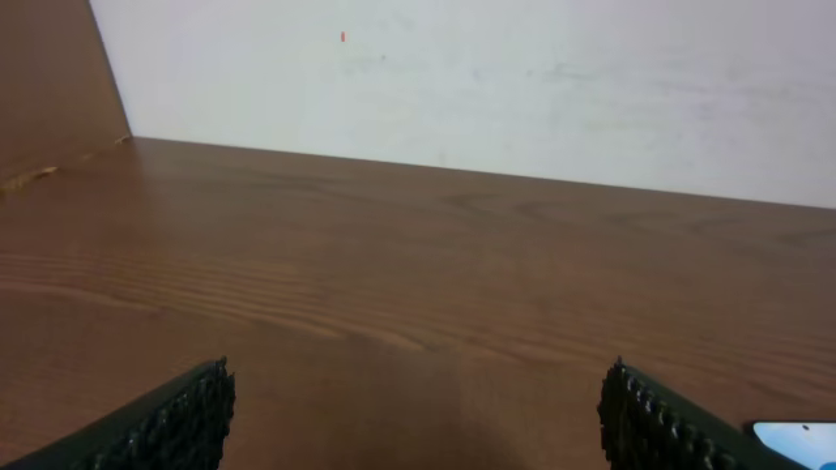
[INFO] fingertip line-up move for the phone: Right by 9 in / down by 6 in.
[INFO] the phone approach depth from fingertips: 4 in.
